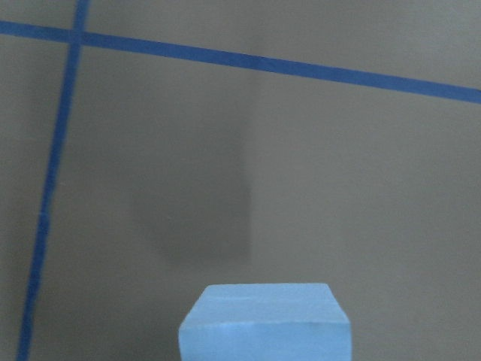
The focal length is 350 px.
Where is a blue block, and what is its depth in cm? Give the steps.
Pixel: (269, 321)
Edges: (183, 322), (349, 322)
Span in pixels = 349 - 183 = 166 px
Real span: about 6.2 cm
Distance = focal length * real span / span in pixels = 350 * 6.2 / 166 = 13.1 cm
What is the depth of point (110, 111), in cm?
26.4
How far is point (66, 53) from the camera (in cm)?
26.4
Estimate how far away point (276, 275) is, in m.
0.264
